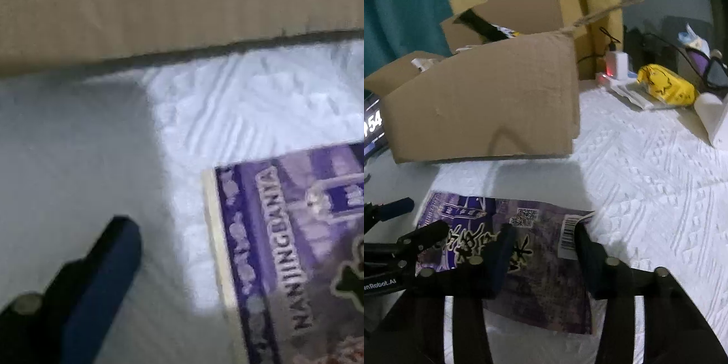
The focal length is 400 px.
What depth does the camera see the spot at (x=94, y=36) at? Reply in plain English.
Somewhere near 12.6 cm.
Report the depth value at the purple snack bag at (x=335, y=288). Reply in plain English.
Its depth is about 10.5 cm.
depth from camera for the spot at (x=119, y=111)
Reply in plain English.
About 14.7 cm from the camera.
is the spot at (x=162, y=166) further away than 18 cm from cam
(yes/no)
No.
